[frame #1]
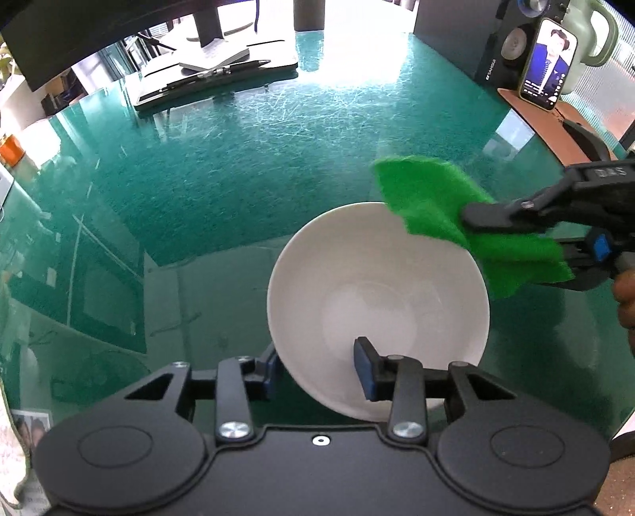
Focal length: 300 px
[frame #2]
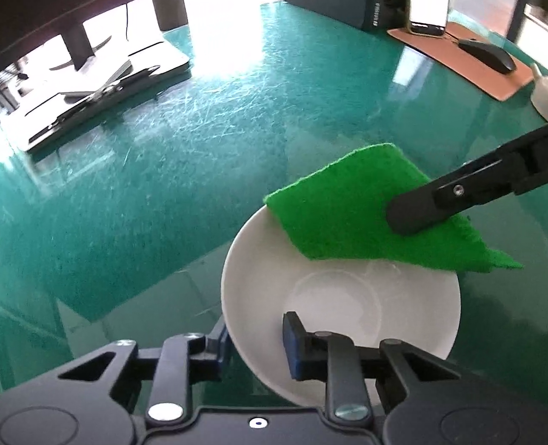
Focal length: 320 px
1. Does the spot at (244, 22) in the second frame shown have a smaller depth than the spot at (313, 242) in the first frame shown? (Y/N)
N
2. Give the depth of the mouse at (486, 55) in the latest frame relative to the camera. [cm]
about 35.7 cm
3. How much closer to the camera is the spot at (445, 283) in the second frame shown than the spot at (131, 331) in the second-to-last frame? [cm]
4.4 cm
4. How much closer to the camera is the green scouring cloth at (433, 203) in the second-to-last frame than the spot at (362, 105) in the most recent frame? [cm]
13.3 cm
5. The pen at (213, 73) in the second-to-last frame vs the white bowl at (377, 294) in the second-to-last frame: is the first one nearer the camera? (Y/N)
N
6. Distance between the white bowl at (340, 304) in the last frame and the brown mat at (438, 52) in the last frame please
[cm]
about 42.3 cm
